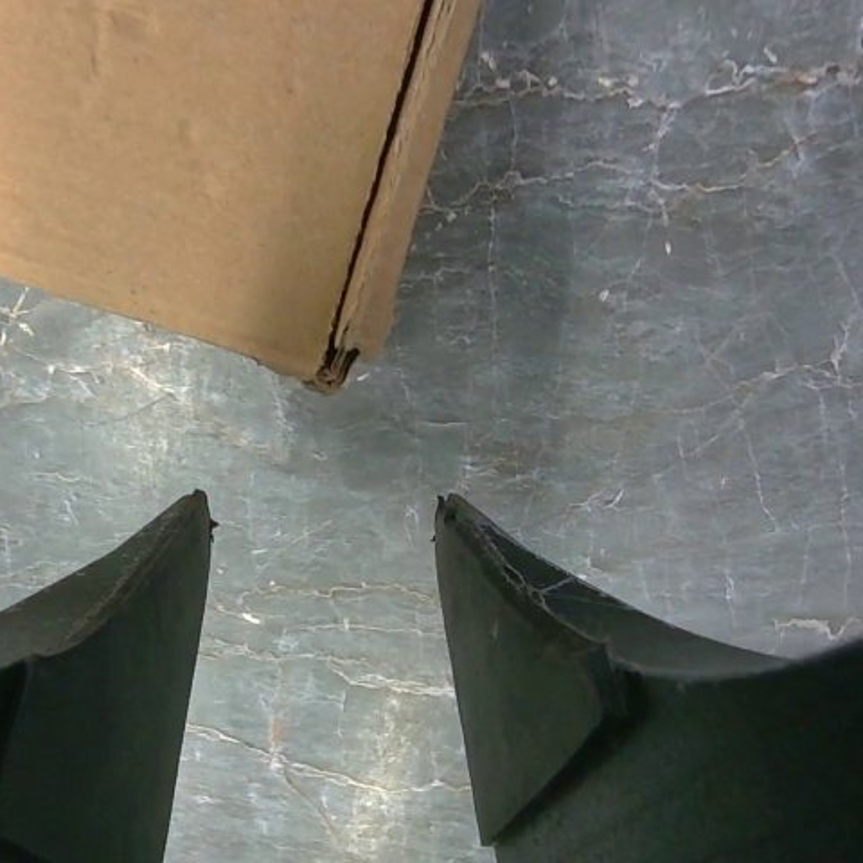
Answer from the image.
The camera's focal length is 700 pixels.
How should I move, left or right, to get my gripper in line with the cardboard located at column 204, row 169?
Left.
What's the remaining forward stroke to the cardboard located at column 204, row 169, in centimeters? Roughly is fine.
About 1 centimeter.
